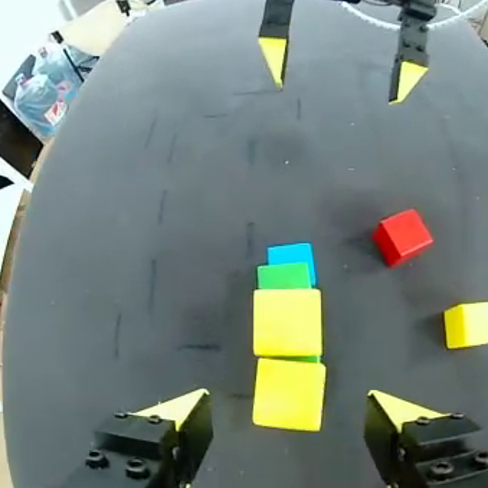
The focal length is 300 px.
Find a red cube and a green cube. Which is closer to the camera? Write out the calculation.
Red cube: pixel (403, 235), depth: about 20.8 cm
Green cube: pixel (291, 275), depth: about 17.3 cm
Comparison: 17.3 < 20.8
Answer: green cube
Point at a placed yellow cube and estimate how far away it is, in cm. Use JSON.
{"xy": [470, 324], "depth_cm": 18.8}
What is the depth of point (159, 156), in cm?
27.3
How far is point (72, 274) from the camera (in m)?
0.246
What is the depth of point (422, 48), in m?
0.165
